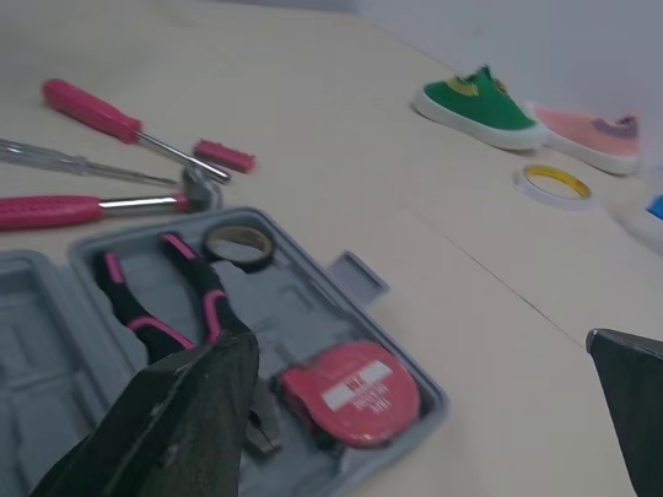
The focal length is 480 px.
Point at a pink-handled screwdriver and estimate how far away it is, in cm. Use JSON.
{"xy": [64, 97], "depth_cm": 38.6}
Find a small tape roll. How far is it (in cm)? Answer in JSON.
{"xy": [582, 201], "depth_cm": 51.9}
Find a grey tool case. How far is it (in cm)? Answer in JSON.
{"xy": [69, 356], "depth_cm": 21.9}
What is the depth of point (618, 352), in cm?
8.9
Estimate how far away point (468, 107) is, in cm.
59.5
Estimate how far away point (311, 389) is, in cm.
22.5
